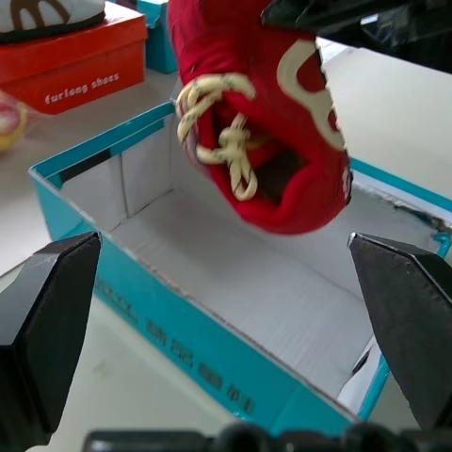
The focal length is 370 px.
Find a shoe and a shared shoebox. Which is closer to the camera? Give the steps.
Shoe: pixel (255, 107), depth: about 14.6 cm
Shared shoebox: pixel (257, 311), depth: about 24.2 cm
Comparison: 14.6 < 24.2
Closer: shoe
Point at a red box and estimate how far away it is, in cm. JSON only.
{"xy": [56, 74], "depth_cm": 36.5}
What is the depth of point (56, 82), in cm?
36.9
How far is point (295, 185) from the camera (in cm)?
14.9
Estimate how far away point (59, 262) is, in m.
0.076
